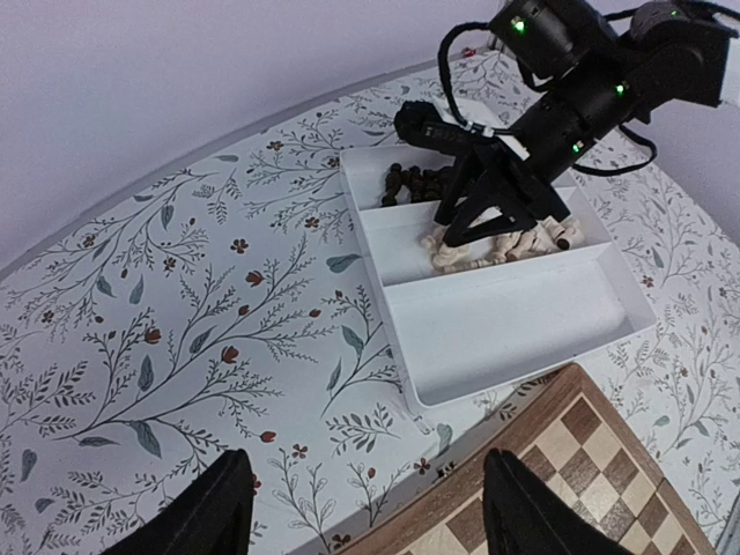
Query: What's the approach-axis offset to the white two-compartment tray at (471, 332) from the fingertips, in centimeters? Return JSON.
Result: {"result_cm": 21.6}
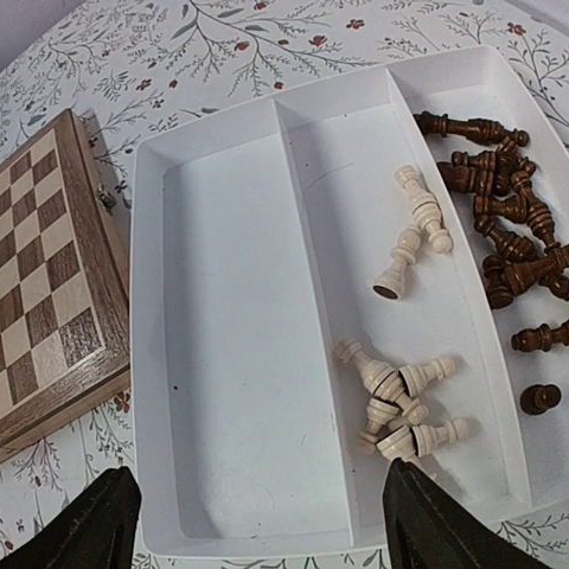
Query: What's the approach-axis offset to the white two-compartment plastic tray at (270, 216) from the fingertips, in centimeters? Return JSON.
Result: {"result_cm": 18.6}
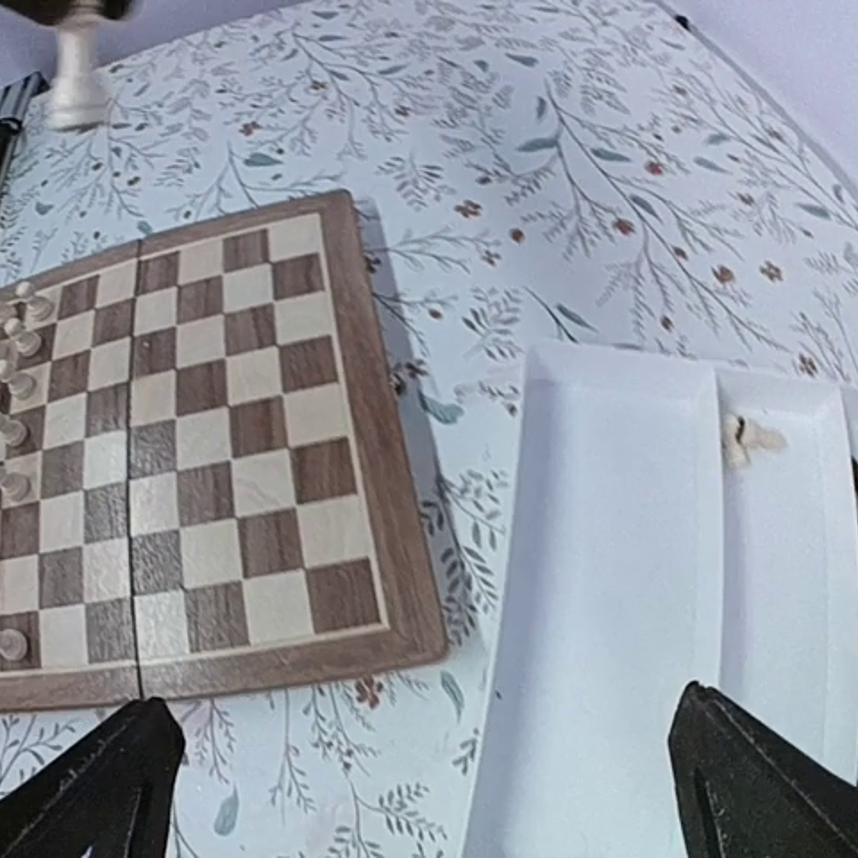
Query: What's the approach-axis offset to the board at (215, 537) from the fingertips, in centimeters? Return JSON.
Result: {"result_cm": 16.5}
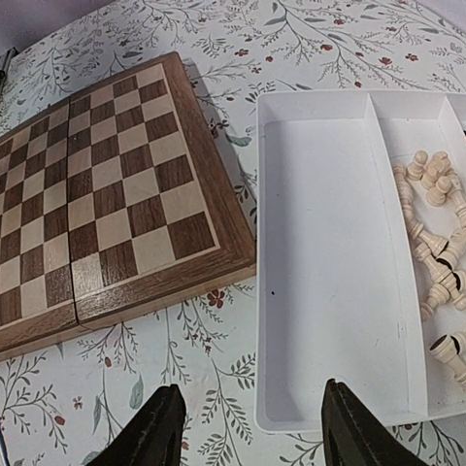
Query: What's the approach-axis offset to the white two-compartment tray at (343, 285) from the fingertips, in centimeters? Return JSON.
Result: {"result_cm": 12.8}
